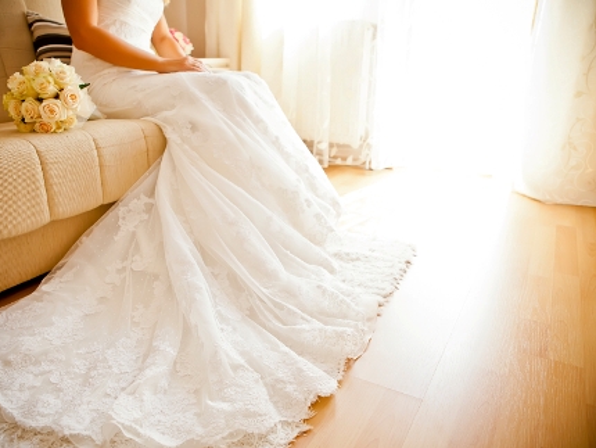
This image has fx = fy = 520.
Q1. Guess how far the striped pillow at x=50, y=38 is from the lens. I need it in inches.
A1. 70.1 in

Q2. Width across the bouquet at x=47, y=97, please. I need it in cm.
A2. 23.6 cm

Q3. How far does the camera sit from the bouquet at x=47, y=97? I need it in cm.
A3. 138.5 cm

